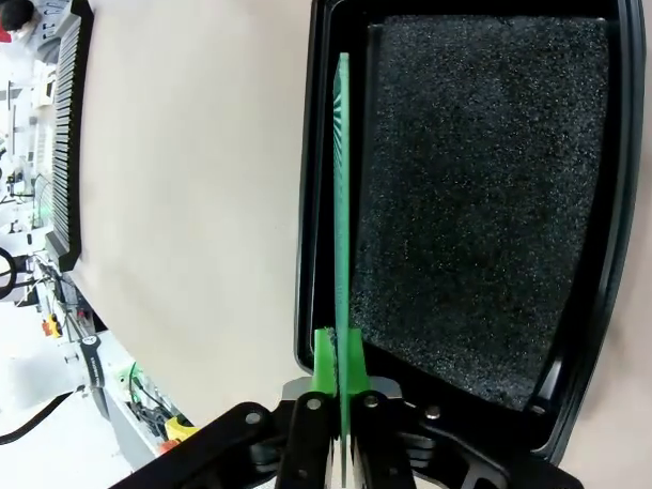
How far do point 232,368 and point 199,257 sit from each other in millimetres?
93

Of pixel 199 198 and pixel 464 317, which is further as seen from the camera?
pixel 199 198

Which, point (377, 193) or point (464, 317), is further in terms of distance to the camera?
point (377, 193)

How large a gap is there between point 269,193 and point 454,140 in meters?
0.12

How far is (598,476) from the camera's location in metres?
0.12

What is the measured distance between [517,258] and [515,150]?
41mm

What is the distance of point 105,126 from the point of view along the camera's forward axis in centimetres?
43.9

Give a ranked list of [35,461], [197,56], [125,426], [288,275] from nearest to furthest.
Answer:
[288,275] → [197,56] → [125,426] → [35,461]

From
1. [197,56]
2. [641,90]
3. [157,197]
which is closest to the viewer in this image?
[641,90]

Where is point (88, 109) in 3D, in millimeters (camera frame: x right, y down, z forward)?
(-372, -211, 496)

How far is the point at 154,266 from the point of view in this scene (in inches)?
14.45

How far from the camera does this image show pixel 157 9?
316mm

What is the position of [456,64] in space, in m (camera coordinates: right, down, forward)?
(0.053, -0.073, 0.138)

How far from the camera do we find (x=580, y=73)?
0.11m

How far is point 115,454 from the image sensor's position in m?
2.62

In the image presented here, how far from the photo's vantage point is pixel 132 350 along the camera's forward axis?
470 mm

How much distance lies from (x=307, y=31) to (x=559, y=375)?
209 millimetres

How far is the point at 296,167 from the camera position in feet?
0.70

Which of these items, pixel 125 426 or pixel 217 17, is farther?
pixel 125 426

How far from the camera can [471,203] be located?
0.14m

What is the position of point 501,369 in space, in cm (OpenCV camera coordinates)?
(7.2, 5.1, 14.0)

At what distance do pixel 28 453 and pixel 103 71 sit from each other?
356.9cm

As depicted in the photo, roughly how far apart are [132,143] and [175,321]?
199 millimetres
